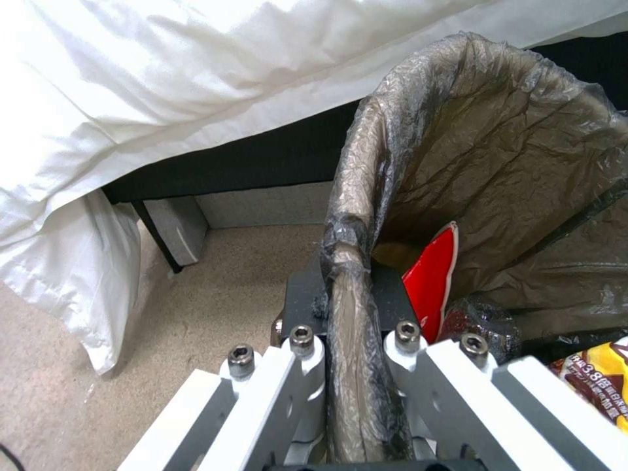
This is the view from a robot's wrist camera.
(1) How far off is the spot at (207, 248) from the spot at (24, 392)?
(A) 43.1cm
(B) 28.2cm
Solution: (A) 43.1cm
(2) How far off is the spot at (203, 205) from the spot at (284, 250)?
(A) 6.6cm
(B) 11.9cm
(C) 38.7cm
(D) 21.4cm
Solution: (D) 21.4cm
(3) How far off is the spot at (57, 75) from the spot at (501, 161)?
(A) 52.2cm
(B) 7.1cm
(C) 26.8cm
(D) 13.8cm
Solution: (A) 52.2cm
